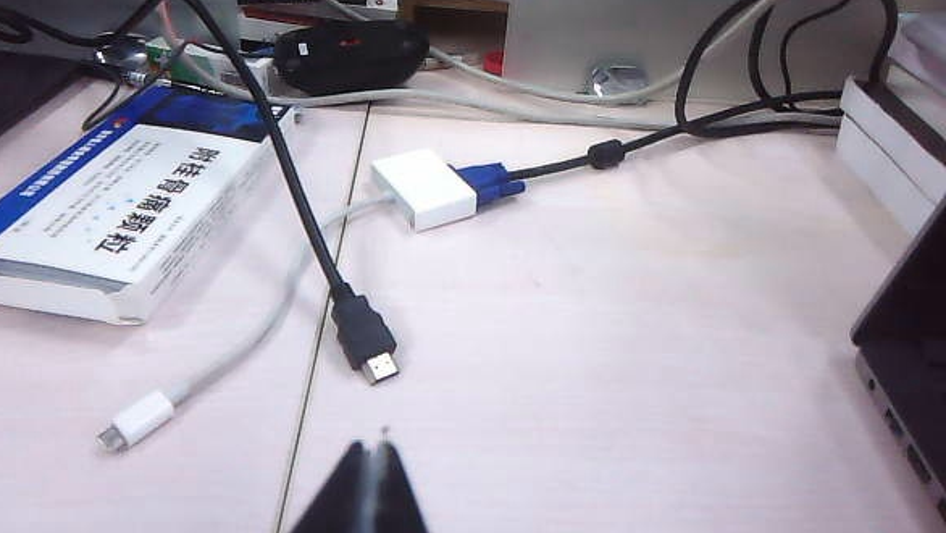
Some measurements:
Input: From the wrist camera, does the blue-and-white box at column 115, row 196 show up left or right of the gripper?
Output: left
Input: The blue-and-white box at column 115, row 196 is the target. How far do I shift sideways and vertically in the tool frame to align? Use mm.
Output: left: 151 millimeters; down: 101 millimeters
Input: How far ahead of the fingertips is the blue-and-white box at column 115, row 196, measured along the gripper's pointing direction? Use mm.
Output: 239 millimeters
